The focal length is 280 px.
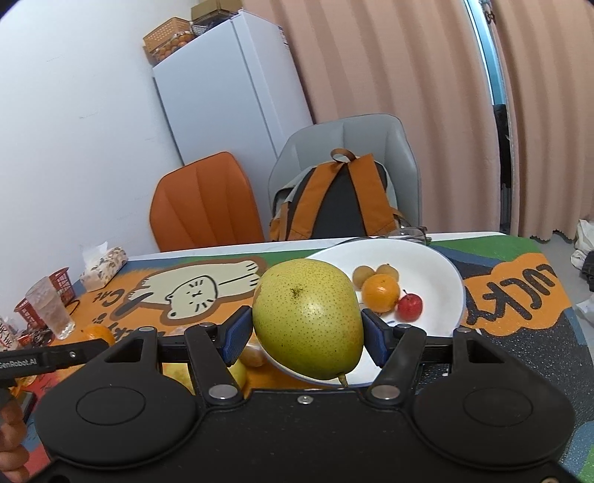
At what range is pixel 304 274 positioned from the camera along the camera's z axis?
0.424ft

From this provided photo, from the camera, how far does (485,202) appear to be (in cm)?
125.0

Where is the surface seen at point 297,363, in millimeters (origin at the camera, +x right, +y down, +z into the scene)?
(-4, 52, 115)

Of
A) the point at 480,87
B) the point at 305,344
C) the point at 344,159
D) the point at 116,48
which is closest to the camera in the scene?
the point at 305,344

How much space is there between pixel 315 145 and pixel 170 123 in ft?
2.522

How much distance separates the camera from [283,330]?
11.6cm

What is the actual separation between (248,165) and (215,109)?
290 mm

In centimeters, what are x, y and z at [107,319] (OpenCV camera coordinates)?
(-38.9, 14.4, 42.9)

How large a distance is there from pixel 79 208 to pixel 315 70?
1.242 metres

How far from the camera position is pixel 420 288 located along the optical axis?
272mm

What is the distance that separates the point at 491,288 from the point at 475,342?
233 mm

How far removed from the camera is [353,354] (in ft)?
0.377

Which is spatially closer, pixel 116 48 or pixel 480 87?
pixel 116 48

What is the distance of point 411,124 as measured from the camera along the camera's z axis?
1.217 metres

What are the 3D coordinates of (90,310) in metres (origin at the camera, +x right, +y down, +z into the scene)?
(-0.500, 0.150, 0.487)

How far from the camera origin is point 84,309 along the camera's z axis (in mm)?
499

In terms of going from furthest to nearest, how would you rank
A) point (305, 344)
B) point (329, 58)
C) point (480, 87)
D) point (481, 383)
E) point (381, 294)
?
point (329, 58) > point (480, 87) > point (381, 294) > point (305, 344) > point (481, 383)

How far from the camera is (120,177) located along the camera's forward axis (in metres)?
0.912

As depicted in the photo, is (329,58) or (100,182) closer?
(100,182)

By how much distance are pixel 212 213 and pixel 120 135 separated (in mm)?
541

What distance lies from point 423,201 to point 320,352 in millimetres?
1453

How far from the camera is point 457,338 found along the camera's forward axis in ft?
0.264

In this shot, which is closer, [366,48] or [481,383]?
[481,383]
